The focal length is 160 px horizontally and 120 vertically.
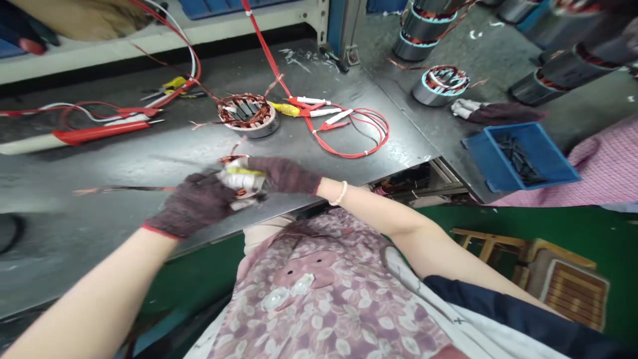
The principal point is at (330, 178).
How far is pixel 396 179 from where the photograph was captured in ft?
3.009

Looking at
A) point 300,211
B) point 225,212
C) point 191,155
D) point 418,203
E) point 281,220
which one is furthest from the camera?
point 300,211

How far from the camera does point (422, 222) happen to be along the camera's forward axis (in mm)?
251

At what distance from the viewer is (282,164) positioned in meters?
0.240

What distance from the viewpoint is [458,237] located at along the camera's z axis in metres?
1.018

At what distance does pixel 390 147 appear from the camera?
39.8 centimetres

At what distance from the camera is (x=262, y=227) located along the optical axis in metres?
0.463

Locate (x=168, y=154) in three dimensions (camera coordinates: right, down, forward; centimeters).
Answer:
(-38.2, -7.5, 36.8)

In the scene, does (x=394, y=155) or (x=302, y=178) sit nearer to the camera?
(x=302, y=178)

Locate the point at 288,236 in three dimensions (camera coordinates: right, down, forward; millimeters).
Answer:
(-111, 200, 404)

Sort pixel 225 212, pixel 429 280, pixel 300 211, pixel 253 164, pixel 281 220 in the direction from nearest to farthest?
pixel 429 280 < pixel 253 164 < pixel 225 212 < pixel 281 220 < pixel 300 211

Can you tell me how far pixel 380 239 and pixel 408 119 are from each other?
0.419m

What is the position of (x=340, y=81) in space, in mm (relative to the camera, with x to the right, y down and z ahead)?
(25, -368, 448)

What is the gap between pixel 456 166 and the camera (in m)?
0.393

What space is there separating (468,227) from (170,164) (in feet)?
5.439

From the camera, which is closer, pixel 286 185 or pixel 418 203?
pixel 286 185

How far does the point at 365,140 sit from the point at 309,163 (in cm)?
15.9

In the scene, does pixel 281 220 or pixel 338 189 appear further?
pixel 281 220

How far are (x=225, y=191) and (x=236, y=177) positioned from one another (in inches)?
2.60

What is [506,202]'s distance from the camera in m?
0.558

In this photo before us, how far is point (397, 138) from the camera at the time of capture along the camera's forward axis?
41.0cm

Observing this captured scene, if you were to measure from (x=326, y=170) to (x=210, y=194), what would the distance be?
222 millimetres

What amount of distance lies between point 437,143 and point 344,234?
0.393 metres
